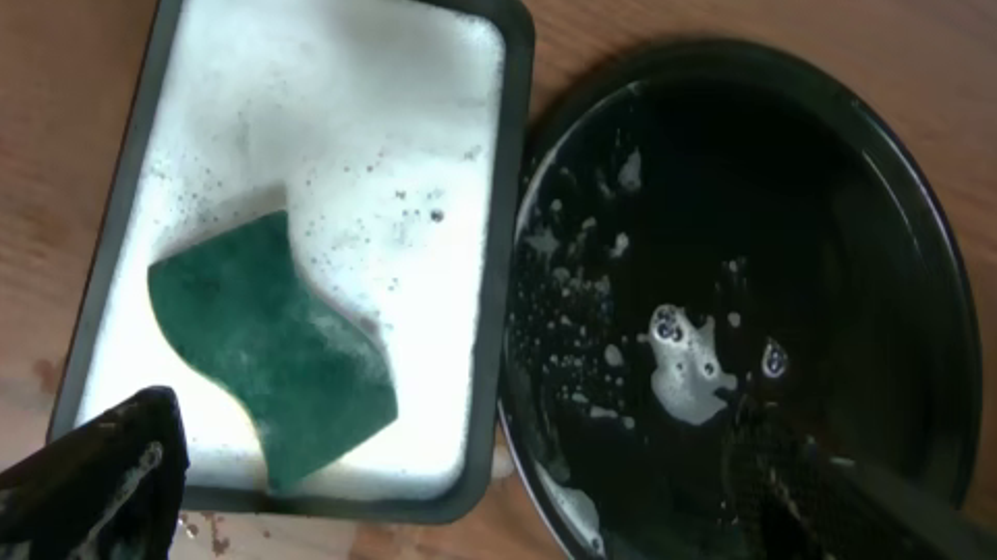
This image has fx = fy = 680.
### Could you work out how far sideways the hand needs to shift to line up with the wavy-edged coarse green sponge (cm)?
8.2 left

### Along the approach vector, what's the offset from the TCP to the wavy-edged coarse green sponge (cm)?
16.8

